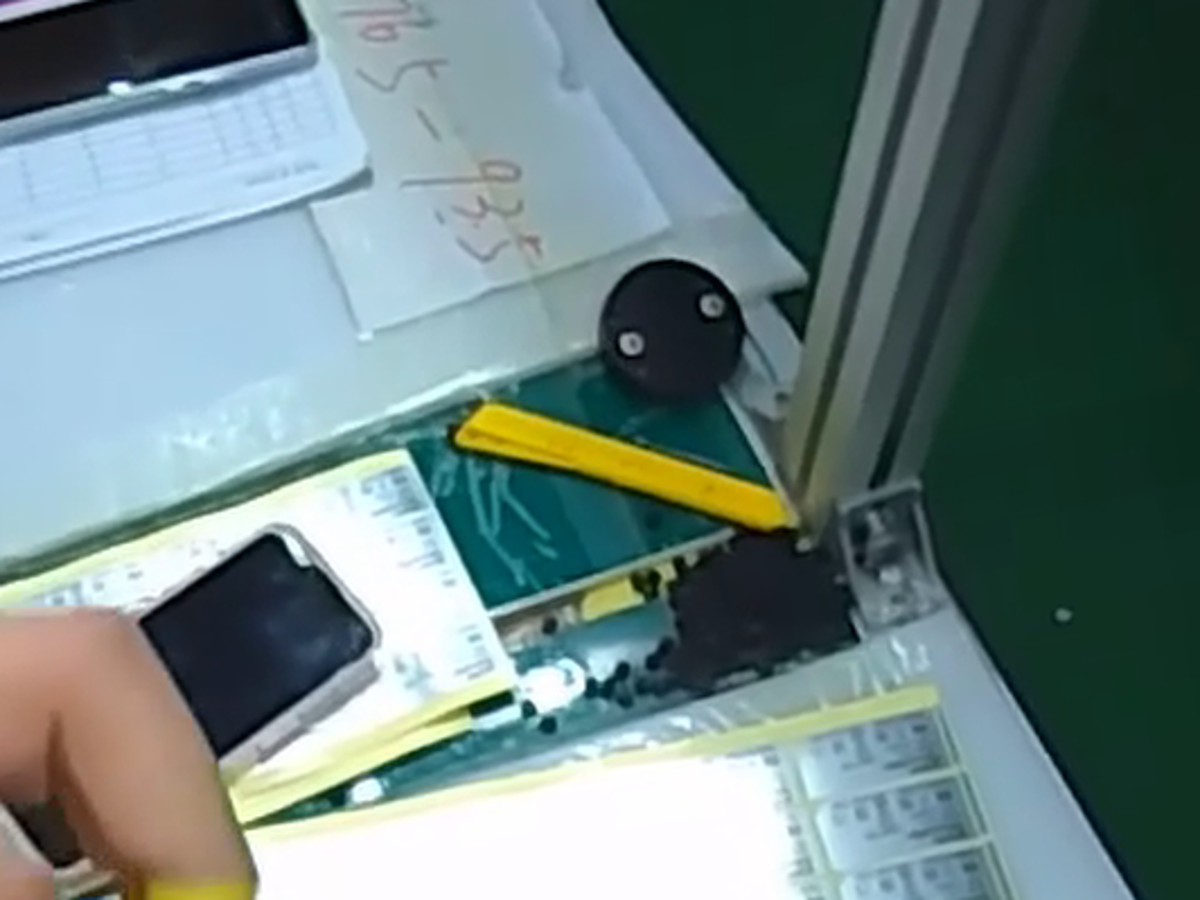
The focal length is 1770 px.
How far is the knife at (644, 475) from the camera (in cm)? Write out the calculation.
Opposite edges: (461, 419), (796, 514)
Real size parallel to the image plane: about 14.1 cm
Apparent size = sqrt((796 - 461)^2 + (514 - 419)^2) = 348 px
Depth = focal length * real size / apparent size = 1770 * 14.1 / 348 = 71.7 cm
